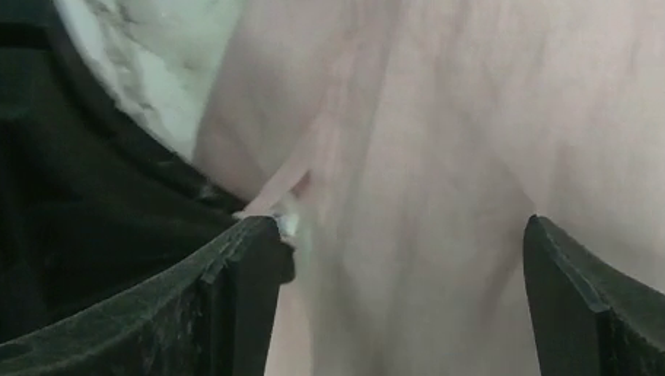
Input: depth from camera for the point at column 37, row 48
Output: roughly 6.3 inches
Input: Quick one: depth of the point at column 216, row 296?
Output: roughly 4.3 inches
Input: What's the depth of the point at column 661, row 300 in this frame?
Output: roughly 3.4 inches
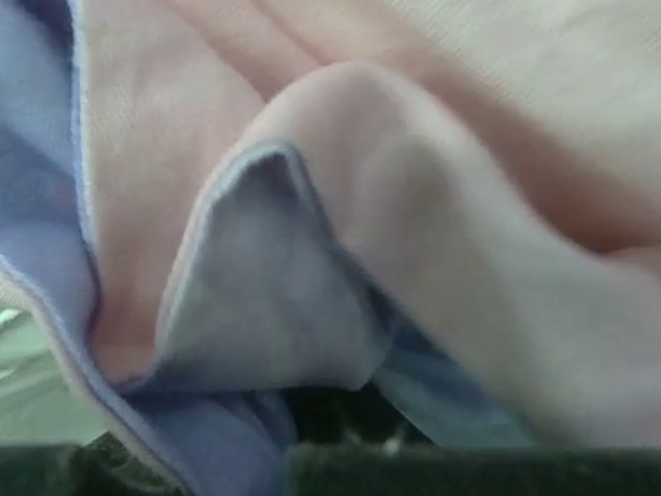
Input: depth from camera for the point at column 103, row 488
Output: roughly 1.6 inches
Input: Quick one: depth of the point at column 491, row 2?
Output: roughly 5.3 inches
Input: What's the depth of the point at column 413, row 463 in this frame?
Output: roughly 1.3 inches
